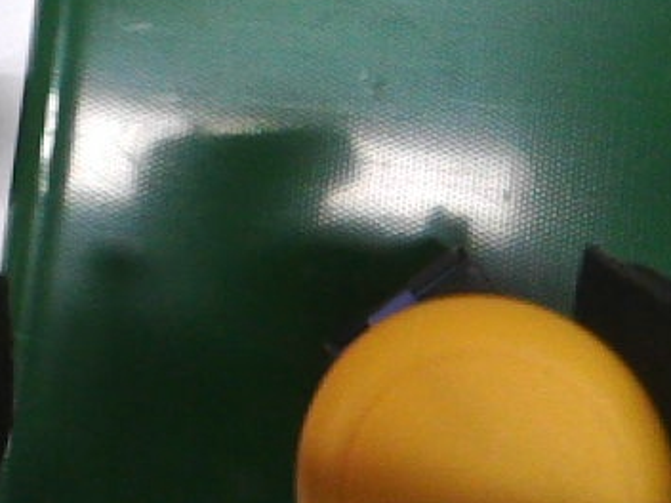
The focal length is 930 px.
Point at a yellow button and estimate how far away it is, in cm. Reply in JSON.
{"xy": [485, 462], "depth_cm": 9.4}
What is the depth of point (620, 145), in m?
0.174
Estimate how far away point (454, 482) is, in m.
0.094
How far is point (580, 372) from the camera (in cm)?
9.6
